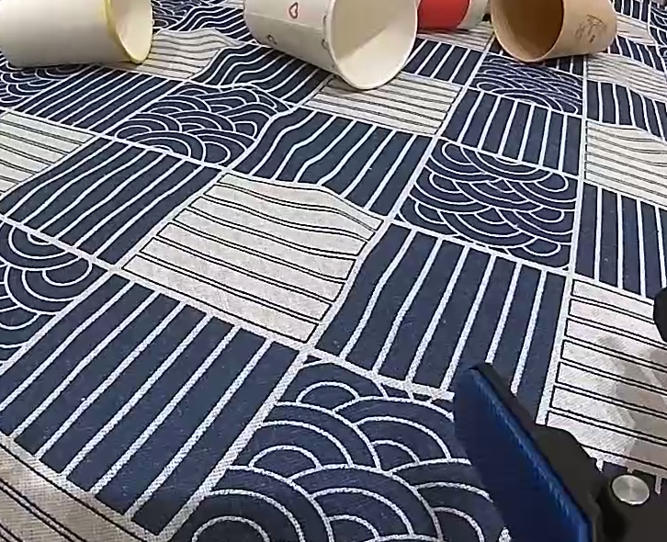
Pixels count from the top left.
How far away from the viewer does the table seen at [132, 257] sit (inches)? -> Around 7.7 in.
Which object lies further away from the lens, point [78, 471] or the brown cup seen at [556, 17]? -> The brown cup seen at [556, 17].
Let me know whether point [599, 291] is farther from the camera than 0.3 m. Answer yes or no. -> No.
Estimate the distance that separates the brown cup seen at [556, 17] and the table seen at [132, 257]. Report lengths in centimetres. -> Around 33.1 cm.
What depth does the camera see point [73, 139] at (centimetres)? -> Around 25.5 cm.
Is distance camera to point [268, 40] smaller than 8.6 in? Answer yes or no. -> No.
